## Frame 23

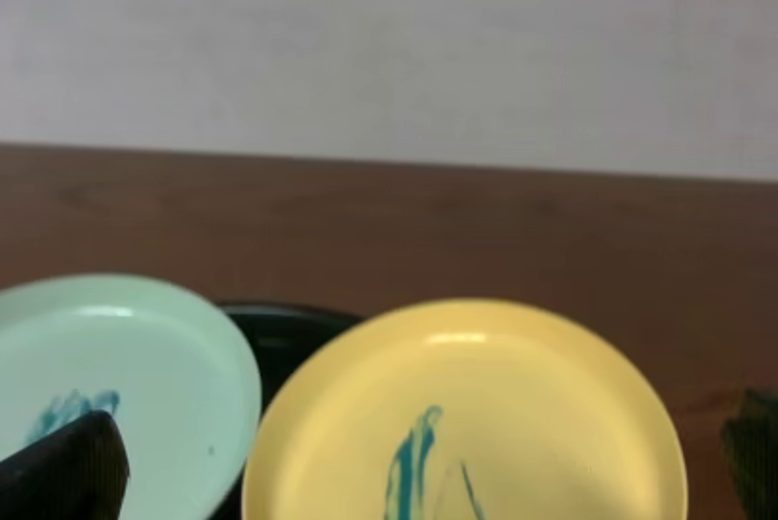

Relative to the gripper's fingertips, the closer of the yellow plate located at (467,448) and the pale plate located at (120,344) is the yellow plate.
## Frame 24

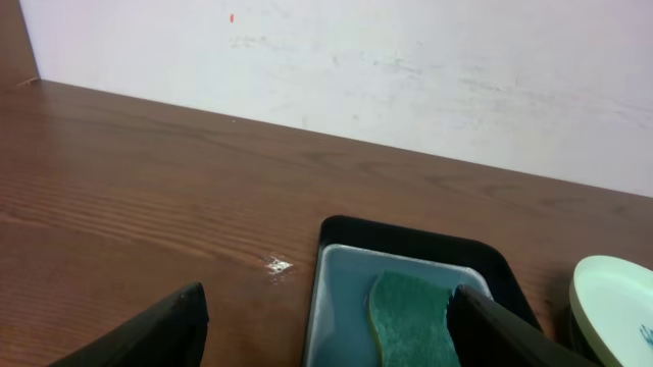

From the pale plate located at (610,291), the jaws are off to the left as seen in the photo.
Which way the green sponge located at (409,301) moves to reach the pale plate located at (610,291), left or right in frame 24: right.
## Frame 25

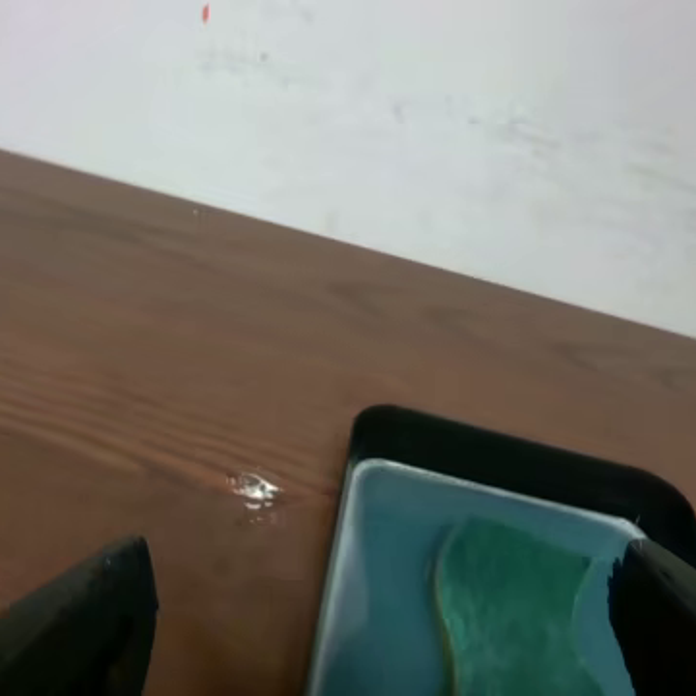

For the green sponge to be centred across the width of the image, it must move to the left.
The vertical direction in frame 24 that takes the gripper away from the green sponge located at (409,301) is up.
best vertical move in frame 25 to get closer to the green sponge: down
